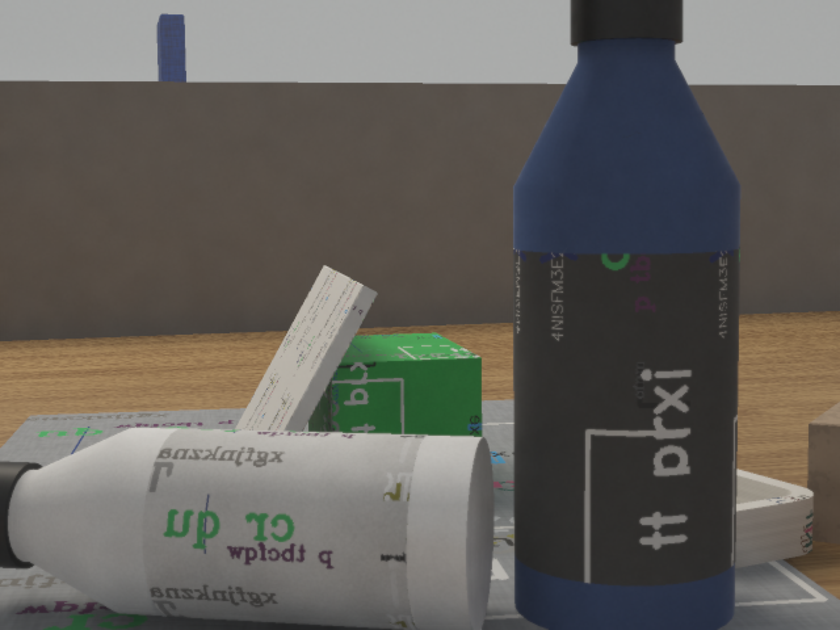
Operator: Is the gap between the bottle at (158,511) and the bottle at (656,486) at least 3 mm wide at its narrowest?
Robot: yes
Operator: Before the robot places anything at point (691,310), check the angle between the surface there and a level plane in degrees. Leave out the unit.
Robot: 90
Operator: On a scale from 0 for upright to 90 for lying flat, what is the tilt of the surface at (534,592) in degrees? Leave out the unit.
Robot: 0
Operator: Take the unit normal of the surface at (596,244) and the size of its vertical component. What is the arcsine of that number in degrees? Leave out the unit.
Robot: 0
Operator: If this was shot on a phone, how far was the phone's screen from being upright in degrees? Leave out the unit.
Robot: 6
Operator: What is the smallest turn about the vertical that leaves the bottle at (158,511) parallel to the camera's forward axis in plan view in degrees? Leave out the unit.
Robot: 79
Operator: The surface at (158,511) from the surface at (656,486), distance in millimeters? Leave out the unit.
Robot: 129
